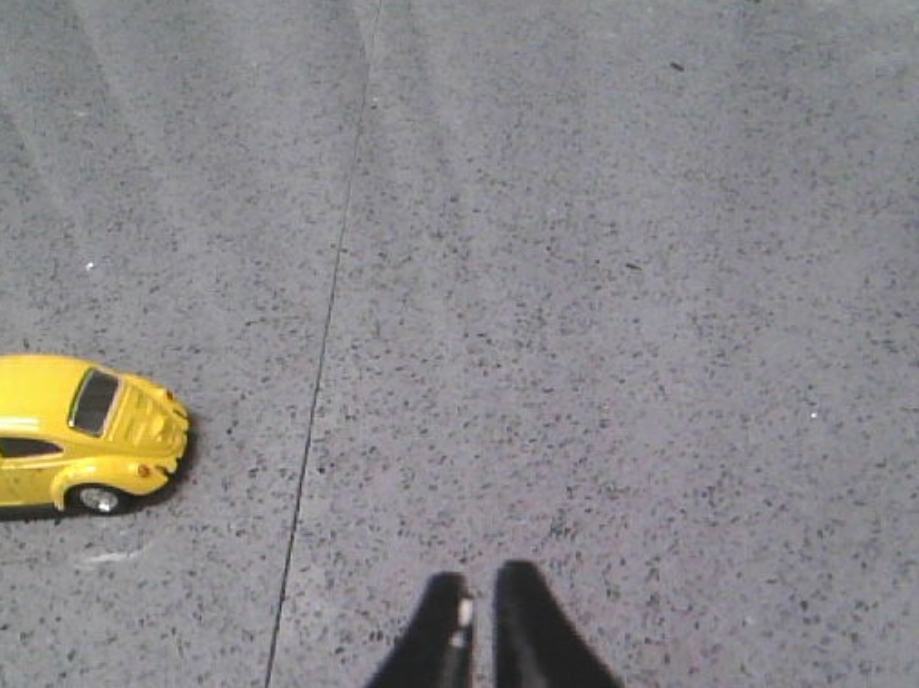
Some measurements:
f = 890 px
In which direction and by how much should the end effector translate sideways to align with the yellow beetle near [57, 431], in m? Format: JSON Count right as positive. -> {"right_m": -0.132}
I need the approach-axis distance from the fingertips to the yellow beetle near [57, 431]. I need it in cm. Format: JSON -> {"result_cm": 15.4}
